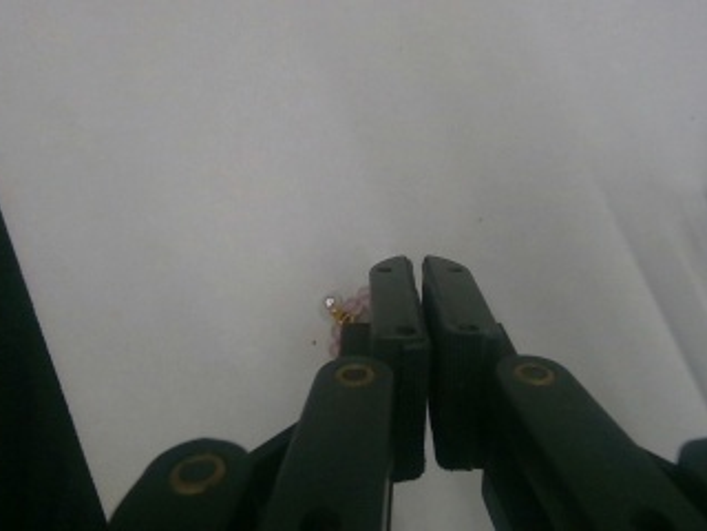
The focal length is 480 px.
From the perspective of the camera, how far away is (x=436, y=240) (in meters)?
0.128

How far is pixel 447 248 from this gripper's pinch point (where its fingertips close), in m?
0.024

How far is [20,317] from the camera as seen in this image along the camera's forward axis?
0.410 feet

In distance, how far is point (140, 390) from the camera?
122 millimetres

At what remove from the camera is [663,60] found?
13.6 centimetres

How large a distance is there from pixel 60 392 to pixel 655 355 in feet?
0.503

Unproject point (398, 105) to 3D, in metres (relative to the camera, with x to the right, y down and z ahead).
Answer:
(0.013, -0.045, 0.134)

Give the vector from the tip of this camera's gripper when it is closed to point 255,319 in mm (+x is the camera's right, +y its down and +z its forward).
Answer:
(-37, 8, 13)

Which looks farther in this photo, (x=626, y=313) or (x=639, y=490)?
(x=626, y=313)

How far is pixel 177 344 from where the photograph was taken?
0.124 metres

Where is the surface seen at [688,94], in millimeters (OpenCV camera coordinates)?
(96, -49, 135)

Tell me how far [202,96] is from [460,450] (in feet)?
0.370

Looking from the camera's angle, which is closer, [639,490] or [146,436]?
[639,490]

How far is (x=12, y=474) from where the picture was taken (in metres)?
0.119

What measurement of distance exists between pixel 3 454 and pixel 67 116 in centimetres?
8.9

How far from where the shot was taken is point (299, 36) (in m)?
0.137

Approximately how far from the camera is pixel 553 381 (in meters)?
0.066

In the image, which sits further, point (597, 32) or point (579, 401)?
point (597, 32)

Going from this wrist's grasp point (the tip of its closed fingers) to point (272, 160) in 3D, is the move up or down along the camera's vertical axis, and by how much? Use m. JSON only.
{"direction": "up", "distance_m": 0.035}

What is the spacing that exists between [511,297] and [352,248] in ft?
0.144

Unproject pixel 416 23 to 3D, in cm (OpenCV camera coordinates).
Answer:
(1.8, -7.0, 13.8)

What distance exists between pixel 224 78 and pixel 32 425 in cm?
10.3

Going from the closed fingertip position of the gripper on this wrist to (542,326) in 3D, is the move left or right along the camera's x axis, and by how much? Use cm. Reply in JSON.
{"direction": "right", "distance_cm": 3.8}

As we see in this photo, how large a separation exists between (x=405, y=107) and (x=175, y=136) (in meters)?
0.064

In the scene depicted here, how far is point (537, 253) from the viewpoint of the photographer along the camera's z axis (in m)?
0.128
